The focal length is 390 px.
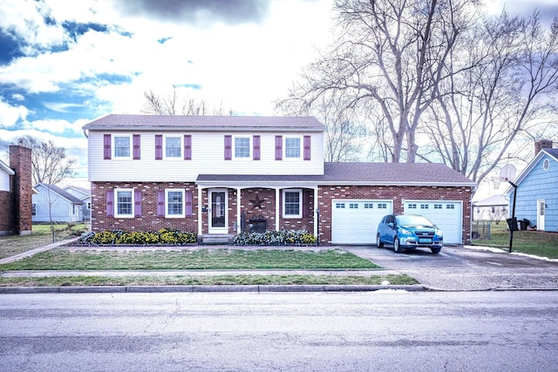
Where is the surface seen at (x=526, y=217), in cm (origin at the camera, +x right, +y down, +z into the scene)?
(1836, 233, 2928)

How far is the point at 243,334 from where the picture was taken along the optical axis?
19.4ft

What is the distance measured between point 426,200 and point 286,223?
7.41 m

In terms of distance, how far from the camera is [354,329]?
20.2 ft

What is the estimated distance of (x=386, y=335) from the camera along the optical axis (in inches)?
231

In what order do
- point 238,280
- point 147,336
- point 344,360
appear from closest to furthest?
point 344,360 < point 147,336 < point 238,280

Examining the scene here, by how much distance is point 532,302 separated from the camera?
8273 mm

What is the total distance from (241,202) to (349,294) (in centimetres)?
1263

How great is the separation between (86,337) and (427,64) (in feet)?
95.1

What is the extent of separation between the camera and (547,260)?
47.6ft

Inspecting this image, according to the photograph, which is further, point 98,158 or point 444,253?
point 98,158

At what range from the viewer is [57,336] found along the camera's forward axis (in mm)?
5852

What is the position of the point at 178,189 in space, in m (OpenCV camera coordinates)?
(-5.41, 0.19, 21.17)

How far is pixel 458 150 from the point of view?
32469 mm

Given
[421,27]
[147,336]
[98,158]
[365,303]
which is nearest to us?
[147,336]

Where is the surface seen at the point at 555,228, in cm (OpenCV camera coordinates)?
(1779, 275, 2533)

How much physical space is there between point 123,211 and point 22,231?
10019 millimetres

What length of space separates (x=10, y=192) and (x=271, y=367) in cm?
2727

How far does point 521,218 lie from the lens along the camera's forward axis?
29.9 meters

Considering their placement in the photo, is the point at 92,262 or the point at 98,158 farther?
the point at 98,158

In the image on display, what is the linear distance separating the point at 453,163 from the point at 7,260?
2982 centimetres

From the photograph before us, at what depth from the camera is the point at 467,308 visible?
7656mm

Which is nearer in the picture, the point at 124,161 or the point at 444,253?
the point at 444,253
